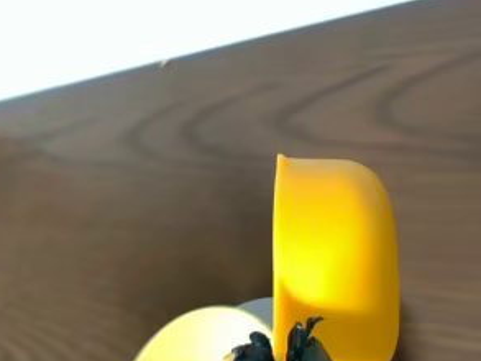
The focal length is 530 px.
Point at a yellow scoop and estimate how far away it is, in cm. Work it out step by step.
Location: (334, 220)
Edge pixels: (274, 269), (396, 269)
Size in pixels = 396 - 274 = 122 px
True size ≈ 2.9 cm
Distance from the camera = focal length × true size / size in pixels = 530 × 2.9 / 122 = 12.6 cm
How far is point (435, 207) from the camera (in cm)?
33.9
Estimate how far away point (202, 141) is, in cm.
50.1
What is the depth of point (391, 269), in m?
0.125
